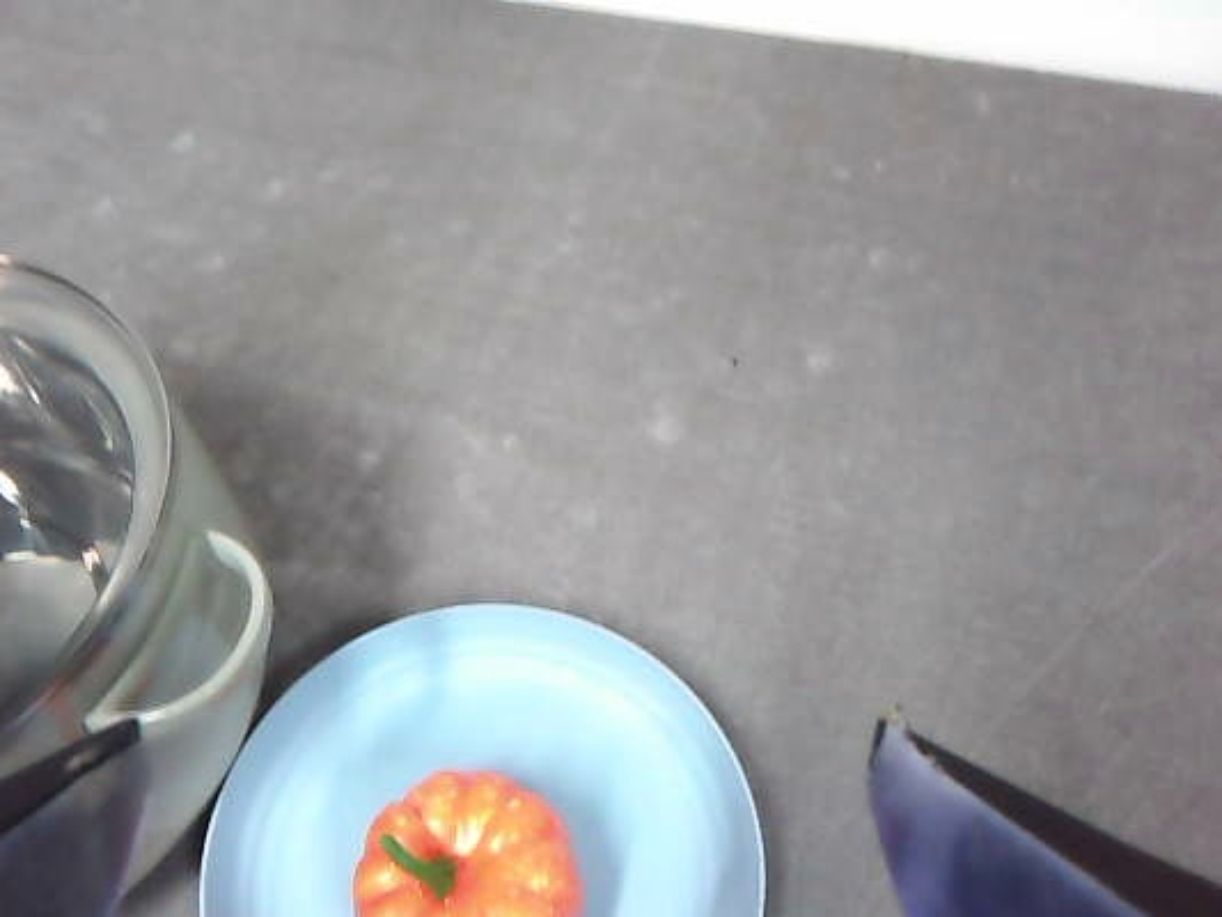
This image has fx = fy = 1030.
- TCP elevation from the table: 26.6 cm
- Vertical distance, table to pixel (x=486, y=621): 2.1 cm
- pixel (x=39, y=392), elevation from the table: 10.3 cm
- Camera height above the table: 39.2 cm
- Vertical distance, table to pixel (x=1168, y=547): 0.0 cm
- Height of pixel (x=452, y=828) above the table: 5.6 cm
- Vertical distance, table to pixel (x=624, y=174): 0.0 cm
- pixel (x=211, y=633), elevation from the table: 9.6 cm
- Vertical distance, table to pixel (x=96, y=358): 12.9 cm
